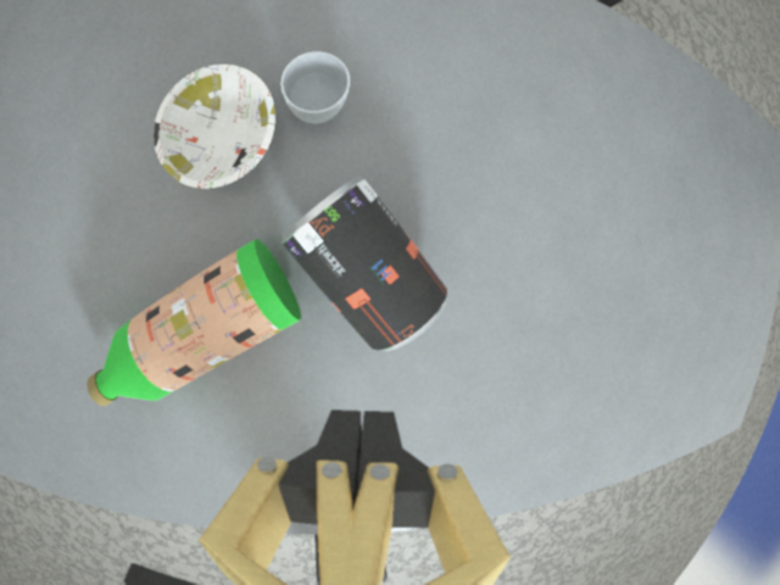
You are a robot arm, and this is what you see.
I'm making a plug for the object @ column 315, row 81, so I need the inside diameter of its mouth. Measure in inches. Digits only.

2

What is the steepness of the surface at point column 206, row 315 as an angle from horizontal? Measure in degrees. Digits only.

11

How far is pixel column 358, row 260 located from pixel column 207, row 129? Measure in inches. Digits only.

7

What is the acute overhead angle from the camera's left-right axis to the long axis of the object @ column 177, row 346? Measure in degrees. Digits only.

27

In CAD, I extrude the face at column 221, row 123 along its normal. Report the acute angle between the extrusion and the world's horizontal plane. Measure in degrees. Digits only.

90

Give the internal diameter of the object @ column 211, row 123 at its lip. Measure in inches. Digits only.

3

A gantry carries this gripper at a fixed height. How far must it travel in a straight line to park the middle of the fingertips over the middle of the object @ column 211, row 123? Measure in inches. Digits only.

6

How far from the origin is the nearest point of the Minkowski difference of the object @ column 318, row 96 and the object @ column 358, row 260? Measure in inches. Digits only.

2

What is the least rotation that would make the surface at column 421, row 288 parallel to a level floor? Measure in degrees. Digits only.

31

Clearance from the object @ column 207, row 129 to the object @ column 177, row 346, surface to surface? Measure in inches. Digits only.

2

